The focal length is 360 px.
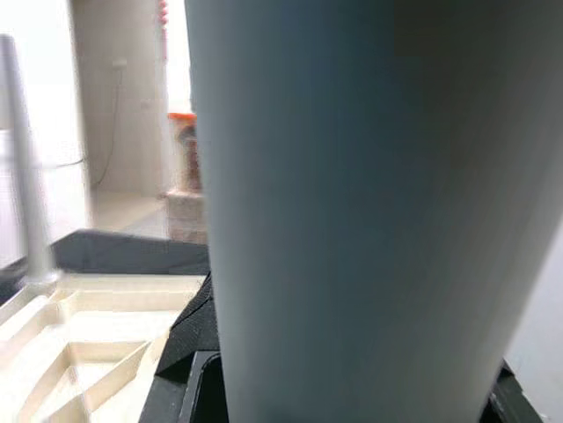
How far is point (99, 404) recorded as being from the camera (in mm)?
377

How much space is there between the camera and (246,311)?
55 millimetres

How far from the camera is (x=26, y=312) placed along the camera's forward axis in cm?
48.0

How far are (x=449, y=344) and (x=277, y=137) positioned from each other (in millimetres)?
39

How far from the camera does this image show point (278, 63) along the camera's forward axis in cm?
3.8

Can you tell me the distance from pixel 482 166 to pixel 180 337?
0.192ft

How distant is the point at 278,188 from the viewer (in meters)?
0.04

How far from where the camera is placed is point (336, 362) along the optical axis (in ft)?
0.17

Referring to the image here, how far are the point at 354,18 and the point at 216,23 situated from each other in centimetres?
1.6

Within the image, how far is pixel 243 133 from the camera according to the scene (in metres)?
0.04

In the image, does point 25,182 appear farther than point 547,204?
Yes

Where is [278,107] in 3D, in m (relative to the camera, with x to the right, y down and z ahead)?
(0.000, -0.011, 0.040)

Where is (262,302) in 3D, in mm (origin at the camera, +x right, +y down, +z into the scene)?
(-3, 14, 52)

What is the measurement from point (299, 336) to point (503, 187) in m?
0.03

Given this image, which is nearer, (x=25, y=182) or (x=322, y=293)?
(x=322, y=293)

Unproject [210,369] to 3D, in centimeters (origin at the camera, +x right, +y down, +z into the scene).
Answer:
(-1.3, 3.0, 6.4)

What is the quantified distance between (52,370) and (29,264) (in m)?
0.15

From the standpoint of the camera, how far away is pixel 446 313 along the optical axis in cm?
4.8

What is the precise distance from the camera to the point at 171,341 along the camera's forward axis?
0.07 meters

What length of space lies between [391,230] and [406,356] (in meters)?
0.02

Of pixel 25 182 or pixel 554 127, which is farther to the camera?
pixel 25 182
